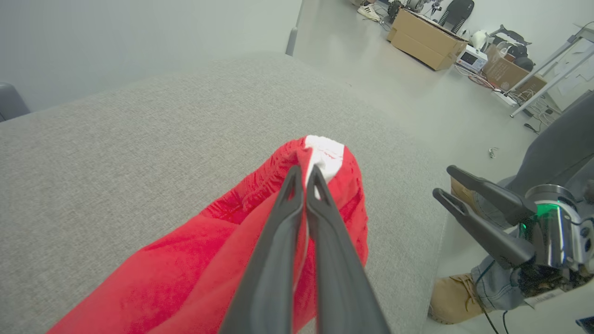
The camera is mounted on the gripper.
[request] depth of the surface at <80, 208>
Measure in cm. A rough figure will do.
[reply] 18 cm
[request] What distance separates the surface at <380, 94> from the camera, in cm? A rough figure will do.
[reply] 151 cm
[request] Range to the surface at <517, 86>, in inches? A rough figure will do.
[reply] 86 in
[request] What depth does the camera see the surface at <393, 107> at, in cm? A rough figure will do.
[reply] 143 cm
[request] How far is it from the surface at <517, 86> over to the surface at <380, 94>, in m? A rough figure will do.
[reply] 1.84 m
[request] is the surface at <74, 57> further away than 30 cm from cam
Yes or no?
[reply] yes
